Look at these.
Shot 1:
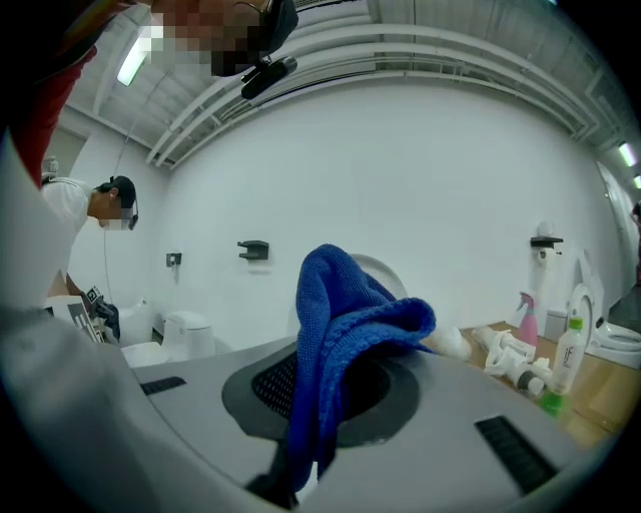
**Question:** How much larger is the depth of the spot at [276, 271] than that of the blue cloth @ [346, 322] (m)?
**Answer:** About 0.784 m.

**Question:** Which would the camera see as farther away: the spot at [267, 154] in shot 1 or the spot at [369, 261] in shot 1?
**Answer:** The spot at [267, 154] in shot 1.

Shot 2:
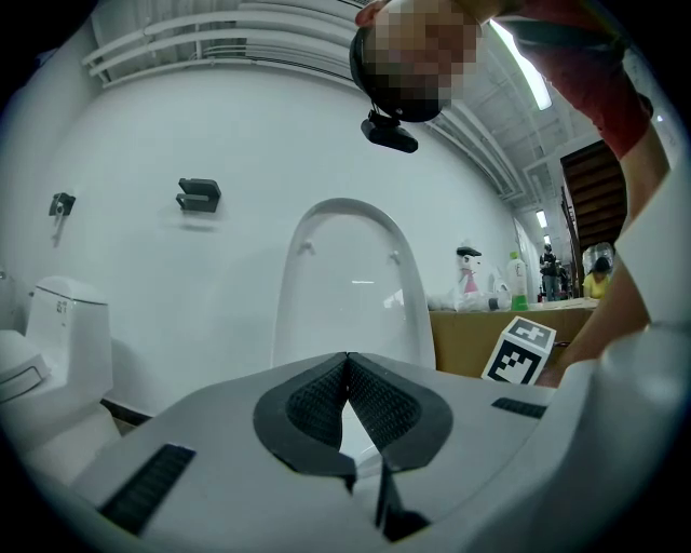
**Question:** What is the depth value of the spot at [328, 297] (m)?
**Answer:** About 0.401 m.

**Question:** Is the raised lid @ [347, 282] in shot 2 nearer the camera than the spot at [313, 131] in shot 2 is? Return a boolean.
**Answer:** True

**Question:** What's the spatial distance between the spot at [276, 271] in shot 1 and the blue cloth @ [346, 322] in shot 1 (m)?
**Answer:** About 0.834 m.

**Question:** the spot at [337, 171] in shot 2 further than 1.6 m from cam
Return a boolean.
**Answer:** False

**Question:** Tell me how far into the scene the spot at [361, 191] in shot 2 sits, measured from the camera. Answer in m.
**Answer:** About 0.899 m.

